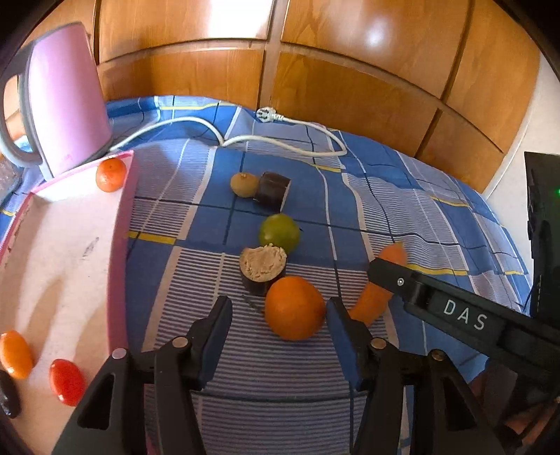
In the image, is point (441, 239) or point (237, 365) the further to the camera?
point (441, 239)

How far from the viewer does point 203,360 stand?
0.069m

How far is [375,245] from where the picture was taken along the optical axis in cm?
20.1

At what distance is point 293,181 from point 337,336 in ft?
0.611

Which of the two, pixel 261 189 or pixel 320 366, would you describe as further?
pixel 261 189

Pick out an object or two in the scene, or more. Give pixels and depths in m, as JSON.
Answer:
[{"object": "blue checked cloth", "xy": [402, 195], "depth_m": 0.272}, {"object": "orange", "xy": [295, 308], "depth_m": 0.115}]

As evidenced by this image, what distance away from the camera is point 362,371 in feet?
0.198

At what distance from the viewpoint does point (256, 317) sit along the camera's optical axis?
136mm

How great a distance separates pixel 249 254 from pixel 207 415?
0.353 feet

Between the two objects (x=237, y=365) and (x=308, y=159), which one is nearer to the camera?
(x=237, y=365)

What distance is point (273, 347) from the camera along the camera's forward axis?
0.125m

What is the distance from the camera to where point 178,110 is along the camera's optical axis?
31.6cm

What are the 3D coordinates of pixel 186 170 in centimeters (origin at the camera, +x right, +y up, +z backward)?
(-10.5, 8.4, -22.0)

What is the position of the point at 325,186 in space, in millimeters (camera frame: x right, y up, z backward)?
(56, 68, -243)

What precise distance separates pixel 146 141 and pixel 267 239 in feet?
0.844

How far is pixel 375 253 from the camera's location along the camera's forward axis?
0.640 ft

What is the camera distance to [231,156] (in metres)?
0.225

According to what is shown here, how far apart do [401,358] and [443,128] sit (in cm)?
55.3
